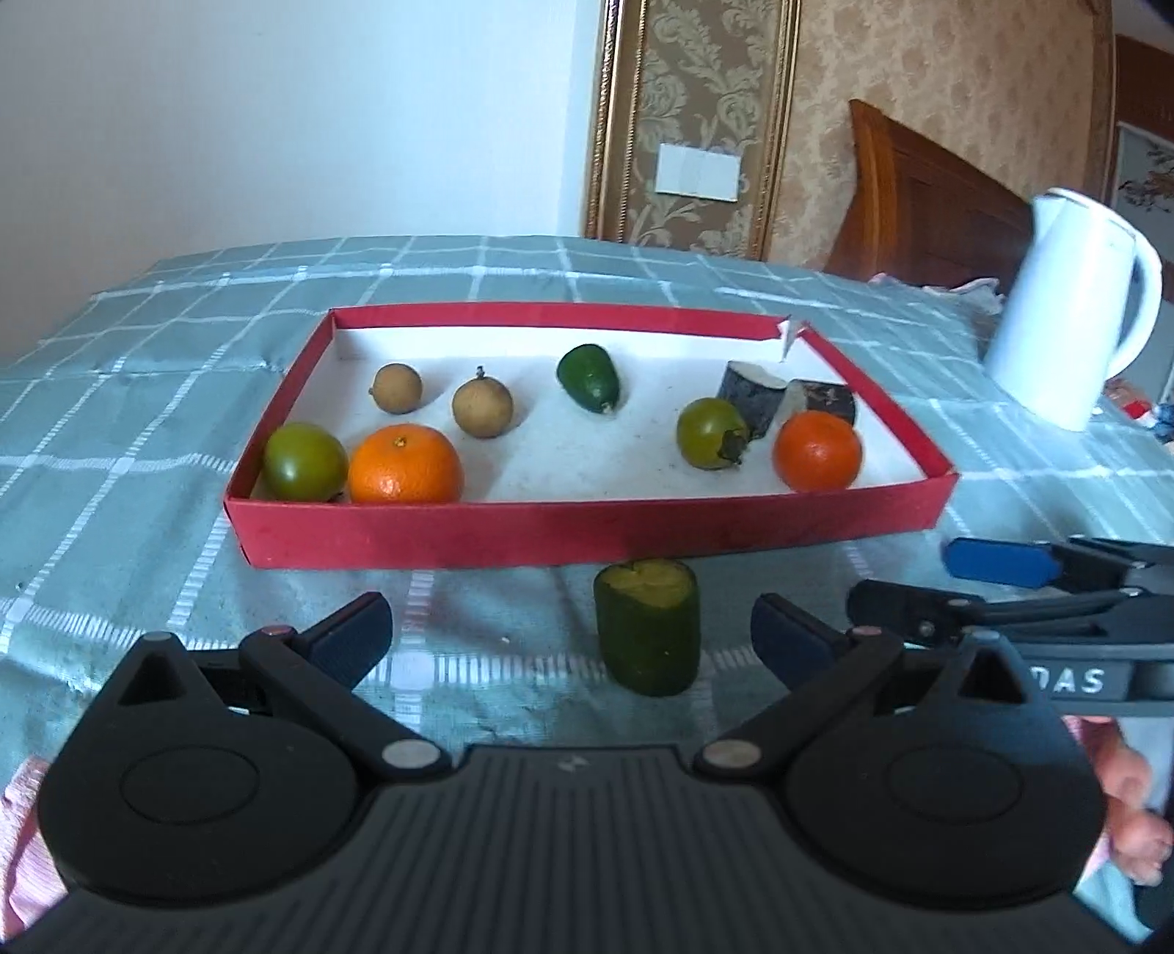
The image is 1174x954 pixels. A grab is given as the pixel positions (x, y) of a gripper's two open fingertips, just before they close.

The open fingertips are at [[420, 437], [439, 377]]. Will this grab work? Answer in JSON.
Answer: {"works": false, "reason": "slips"}

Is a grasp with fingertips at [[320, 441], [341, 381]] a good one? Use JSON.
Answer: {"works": false, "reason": "misses"}

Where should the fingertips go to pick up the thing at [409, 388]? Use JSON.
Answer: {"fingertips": [[355, 402], [438, 407]]}

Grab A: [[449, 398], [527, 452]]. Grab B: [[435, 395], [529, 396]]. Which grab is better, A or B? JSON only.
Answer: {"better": "A", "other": "misses"}

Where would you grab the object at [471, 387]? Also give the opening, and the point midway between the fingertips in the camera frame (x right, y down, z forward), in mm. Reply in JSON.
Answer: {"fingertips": [[431, 424], [533, 424]], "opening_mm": 50, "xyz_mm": [-43, -19, 261]}

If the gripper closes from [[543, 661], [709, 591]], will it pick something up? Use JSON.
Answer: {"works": true}

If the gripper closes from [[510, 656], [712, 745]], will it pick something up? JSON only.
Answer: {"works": false, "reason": "misses"}

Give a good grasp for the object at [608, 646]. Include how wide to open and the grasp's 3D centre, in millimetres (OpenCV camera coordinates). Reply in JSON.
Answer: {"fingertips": [[563, 655], [713, 629]], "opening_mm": 51, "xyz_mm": [22, 56, 165]}

